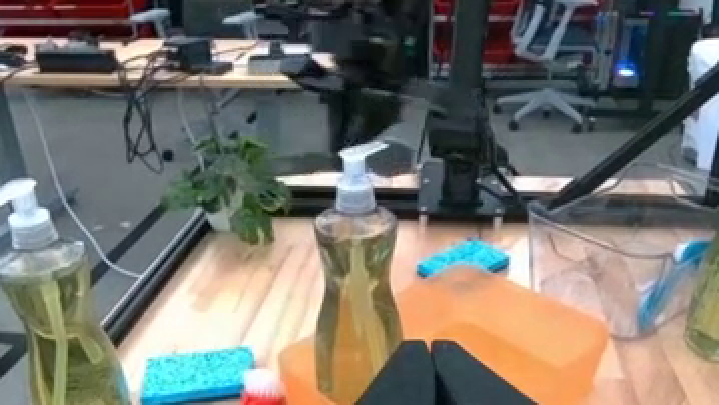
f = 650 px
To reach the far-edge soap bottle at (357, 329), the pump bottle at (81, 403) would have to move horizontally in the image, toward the right.
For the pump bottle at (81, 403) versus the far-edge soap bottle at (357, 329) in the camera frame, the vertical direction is down.
